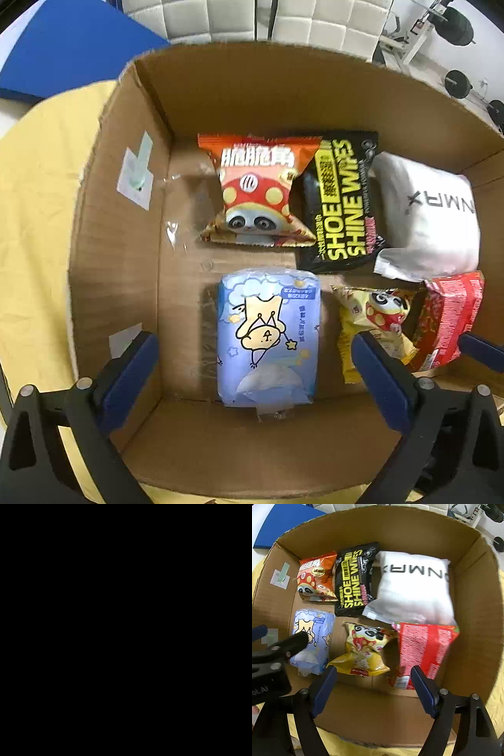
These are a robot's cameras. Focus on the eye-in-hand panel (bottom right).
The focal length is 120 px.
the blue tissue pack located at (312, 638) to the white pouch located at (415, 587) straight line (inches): 6
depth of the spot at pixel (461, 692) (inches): 5
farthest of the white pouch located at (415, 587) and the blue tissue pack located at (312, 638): blue tissue pack
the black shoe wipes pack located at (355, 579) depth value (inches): 6
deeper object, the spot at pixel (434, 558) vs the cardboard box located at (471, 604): cardboard box located at (471, 604)
